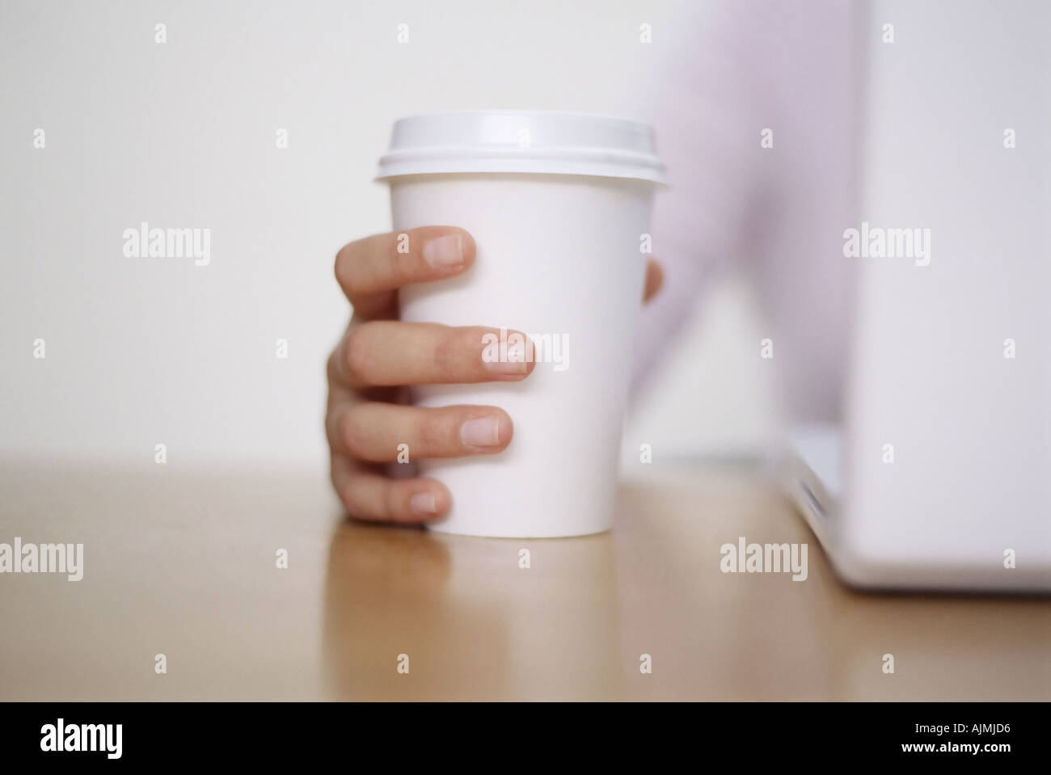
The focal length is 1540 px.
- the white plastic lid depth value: 441 mm
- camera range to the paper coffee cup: 448 mm
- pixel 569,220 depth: 447 mm
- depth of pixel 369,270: 487 mm
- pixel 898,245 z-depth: 377 mm
